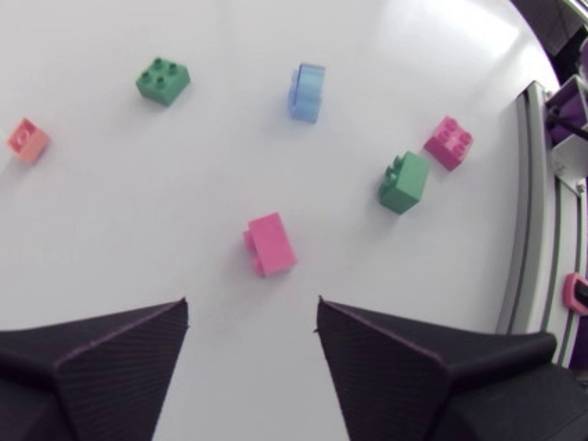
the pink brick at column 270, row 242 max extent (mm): 34
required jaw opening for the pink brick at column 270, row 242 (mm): 23
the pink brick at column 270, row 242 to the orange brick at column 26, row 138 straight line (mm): 225
